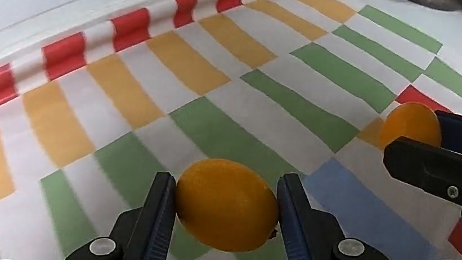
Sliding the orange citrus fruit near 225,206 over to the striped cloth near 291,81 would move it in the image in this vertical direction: up.
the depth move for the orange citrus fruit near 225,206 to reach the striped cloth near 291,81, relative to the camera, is farther
